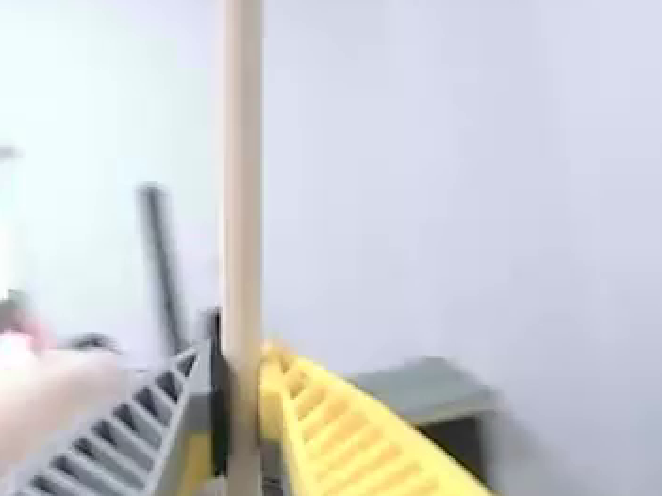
> how far away is the spot at 153,46 from the camera in this shot
(in feet)
5.8 feet.
> Please give distance of the spot at 368,187 from the spot at 153,46. (in feet)
1.8 feet.
> camera to the spot at 661,323 distance pls
(in feet)
4.7 feet.
> For this image, determine the depth of the spot at 366,144. (in feet)
5.8 feet.
> I'd like the distance from the camera to the spot at 287,214. (in feet)
5.9 feet.
> Would you say the spot at 481,231 lies more than 3 feet from where the camera is? (yes/no)
Yes.
> What's the depth of the spot at 398,257 in this frame in feet?
5.9 feet.
> How far off is the spot at 368,187 from whoever took this picture in feet?
5.9 feet.
